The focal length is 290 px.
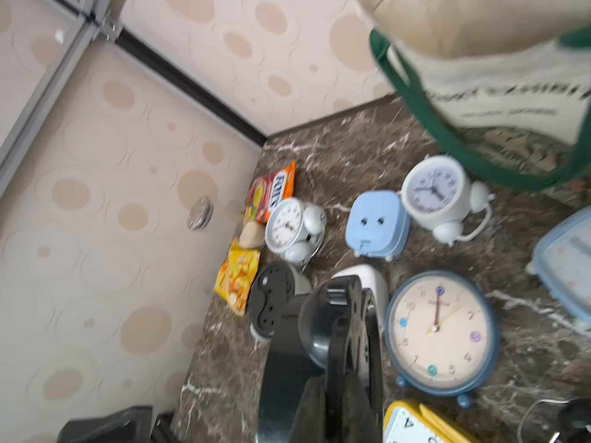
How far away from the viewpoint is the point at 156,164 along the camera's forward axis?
2.402 feet

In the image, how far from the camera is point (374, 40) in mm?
245

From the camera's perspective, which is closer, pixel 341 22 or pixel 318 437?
pixel 318 437

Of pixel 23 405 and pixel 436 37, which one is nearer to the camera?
pixel 436 37

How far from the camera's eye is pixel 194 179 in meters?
0.787

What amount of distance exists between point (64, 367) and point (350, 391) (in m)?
0.754

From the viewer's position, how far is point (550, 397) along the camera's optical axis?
0.232m

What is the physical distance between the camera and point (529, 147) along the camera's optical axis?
26.8 centimetres

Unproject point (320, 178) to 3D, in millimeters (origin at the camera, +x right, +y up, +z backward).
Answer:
(57, 83, -599)

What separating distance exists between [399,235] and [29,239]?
66.6 centimetres

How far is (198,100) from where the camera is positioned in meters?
0.773

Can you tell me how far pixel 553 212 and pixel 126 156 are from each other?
78.4 cm

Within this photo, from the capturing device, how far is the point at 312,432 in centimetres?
6.8

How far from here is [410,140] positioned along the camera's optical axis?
0.461 meters

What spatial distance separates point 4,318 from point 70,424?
1.481ft

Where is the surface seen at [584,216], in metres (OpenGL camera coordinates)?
(0.269, 0.004, -0.230)

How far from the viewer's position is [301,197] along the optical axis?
24.55 inches

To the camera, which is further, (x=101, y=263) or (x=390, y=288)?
(x=101, y=263)

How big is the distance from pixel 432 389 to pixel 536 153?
25.8 cm

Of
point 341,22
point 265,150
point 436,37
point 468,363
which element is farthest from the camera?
point 265,150

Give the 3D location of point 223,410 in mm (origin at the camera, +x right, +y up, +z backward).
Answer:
(-134, -341, -564)

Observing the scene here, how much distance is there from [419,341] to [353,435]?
0.289 m

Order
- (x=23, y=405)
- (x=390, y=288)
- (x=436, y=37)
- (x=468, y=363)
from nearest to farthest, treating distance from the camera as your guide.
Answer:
(x=468, y=363) < (x=436, y=37) < (x=390, y=288) < (x=23, y=405)
